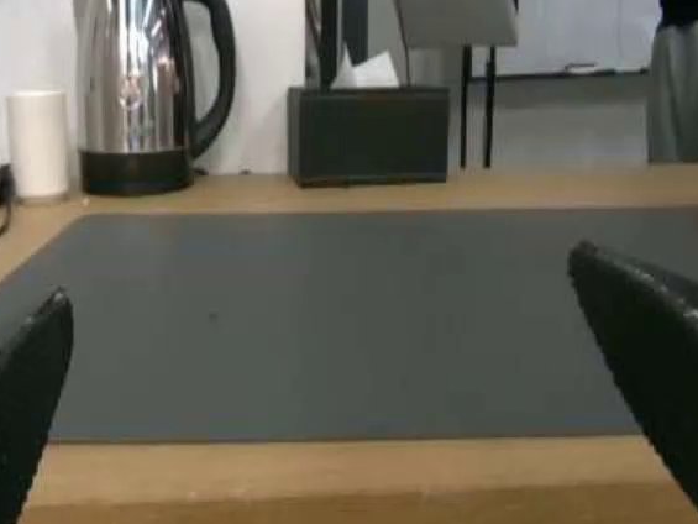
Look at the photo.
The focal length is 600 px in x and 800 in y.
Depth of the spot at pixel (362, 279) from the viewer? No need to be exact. 43 cm
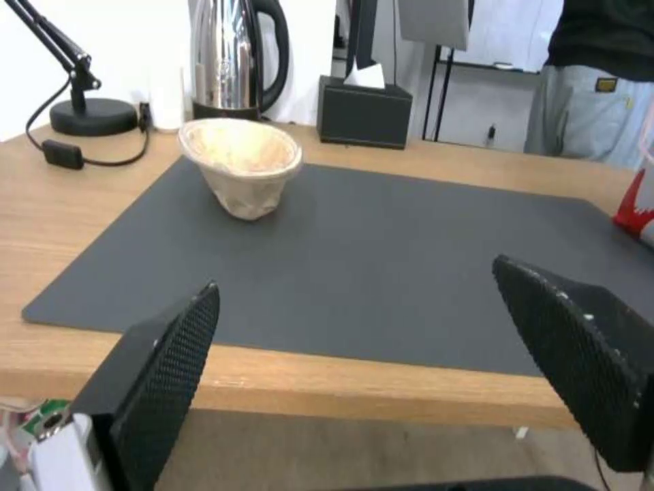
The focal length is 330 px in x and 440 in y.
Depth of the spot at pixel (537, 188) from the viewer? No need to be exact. 65 cm
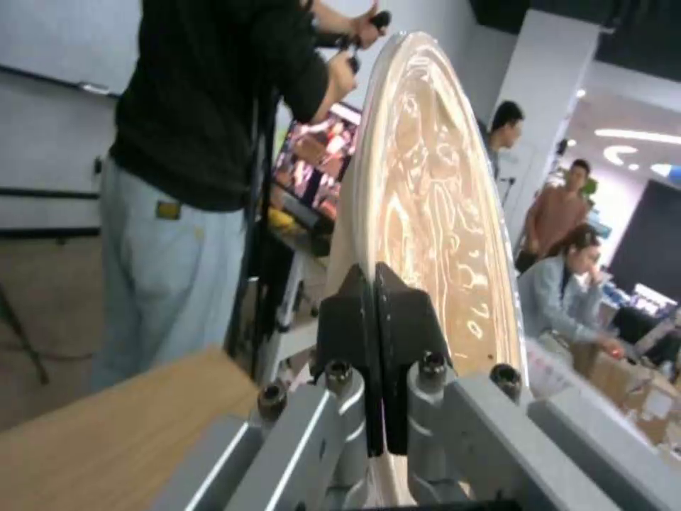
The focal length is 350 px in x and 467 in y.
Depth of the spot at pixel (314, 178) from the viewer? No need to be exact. 139 cm
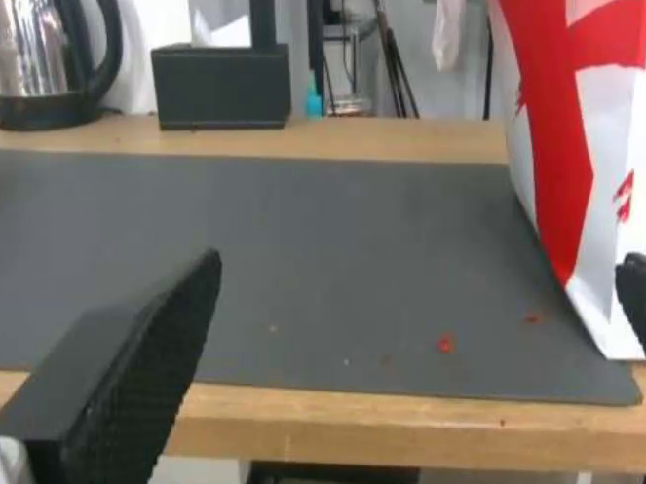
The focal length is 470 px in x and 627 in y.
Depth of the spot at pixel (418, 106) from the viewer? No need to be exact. 284 cm
